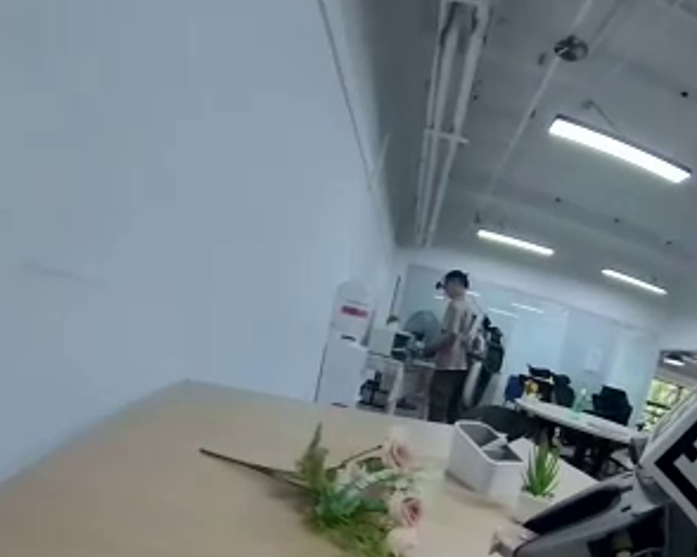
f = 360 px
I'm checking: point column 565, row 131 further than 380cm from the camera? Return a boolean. False
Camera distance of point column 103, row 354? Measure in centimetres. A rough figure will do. 65cm
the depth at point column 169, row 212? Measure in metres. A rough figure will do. 0.84m
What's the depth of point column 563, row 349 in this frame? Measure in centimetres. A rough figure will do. 434cm
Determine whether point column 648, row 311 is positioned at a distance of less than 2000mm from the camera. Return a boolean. False
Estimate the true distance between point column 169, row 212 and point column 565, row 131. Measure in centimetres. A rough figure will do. 293cm
